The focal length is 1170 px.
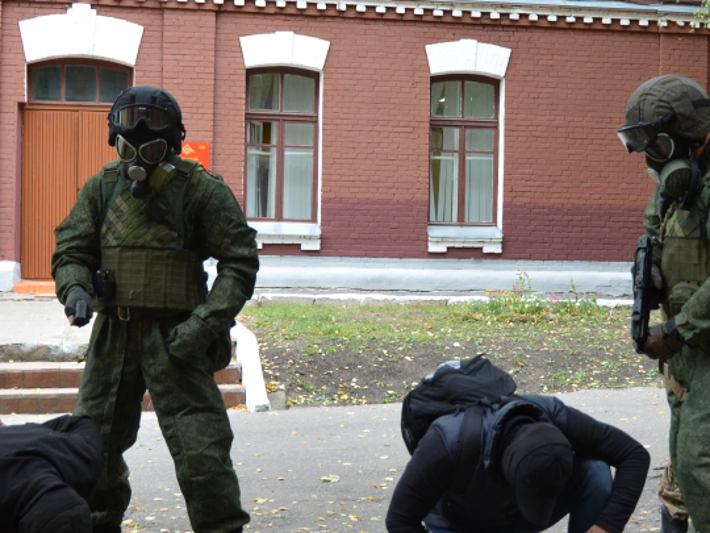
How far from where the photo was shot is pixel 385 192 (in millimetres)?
15709

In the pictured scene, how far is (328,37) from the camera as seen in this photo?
50.7 ft

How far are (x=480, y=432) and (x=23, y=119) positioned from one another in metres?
12.8

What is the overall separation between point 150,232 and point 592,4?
40.6 ft

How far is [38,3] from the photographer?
49.1 feet

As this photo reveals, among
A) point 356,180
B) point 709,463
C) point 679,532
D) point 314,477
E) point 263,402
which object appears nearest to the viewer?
point 709,463

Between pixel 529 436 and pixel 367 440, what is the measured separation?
4484mm

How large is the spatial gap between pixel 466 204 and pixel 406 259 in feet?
3.95

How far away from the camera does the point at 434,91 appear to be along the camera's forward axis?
52.6 ft

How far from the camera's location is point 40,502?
3.53 metres

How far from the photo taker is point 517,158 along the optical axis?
16.0 metres

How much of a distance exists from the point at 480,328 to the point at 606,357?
1.81 m

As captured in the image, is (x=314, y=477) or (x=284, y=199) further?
(x=284, y=199)

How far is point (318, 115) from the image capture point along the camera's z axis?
618 inches

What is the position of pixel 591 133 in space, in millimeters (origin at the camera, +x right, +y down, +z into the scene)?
(3278, -1844, 16029)

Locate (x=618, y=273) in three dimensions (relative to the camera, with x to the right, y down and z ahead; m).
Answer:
(3.67, 0.09, 16.09)

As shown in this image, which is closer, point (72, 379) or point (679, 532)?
point (679, 532)

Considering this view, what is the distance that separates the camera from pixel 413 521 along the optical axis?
364cm

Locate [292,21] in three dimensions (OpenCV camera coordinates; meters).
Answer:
(-0.82, -3.24, 15.43)

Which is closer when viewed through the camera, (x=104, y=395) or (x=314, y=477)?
(x=104, y=395)

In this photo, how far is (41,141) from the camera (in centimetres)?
1533

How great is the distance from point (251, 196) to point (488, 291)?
3445mm

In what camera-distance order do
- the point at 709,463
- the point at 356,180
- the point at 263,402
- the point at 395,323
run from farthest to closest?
the point at 356,180 → the point at 395,323 → the point at 263,402 → the point at 709,463
